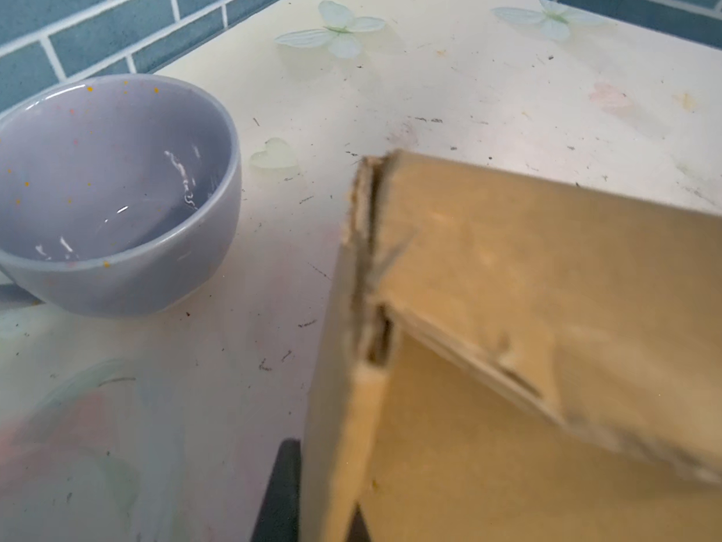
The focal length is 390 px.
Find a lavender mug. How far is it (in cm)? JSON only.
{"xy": [96, 197], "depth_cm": 23.1}
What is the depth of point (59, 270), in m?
0.144
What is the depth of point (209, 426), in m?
0.177
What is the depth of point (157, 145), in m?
0.229
